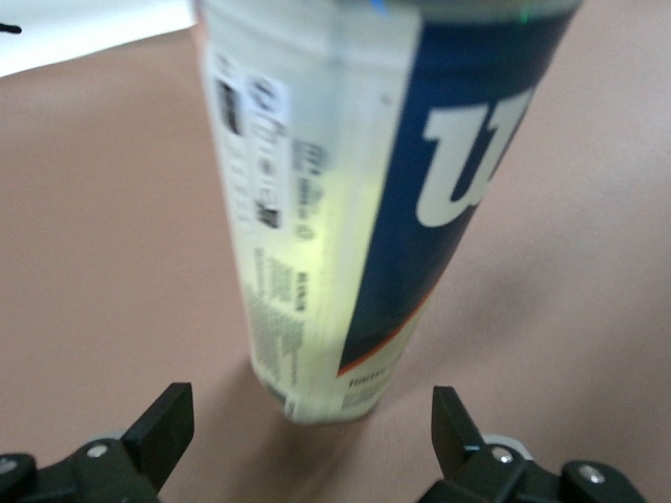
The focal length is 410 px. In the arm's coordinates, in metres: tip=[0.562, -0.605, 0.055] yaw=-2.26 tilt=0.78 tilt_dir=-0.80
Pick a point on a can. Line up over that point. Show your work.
Can: at (345, 211)
Spot straight below the gripper: (308, 446)
Gap right in the picture ≈ 0.002 m
Gap up in the picture ≈ 0.008 m
Picture right, in the arm's axes = (cos(yaw), sin(yaw)) = (cos(-2.26), sin(-2.26)) = (-0.636, -0.772)
Picture up, in the arm's axes = (-sin(yaw), cos(yaw)) = (0.772, -0.636)
Move = gap right · picture right + gap up · picture up = 0.002 · (-0.636, -0.772) + 0.008 · (0.772, -0.636) = (0.005, -0.007) m
Goal = tip + move = (0.562, -0.605) + (0.005, -0.007) = (0.567, -0.612) m
Length of the move = √(0.005² + (-0.007)²) = 0.009 m
Lined up before the move (within 0.02 m)? 0.009 < 0.02, so yes
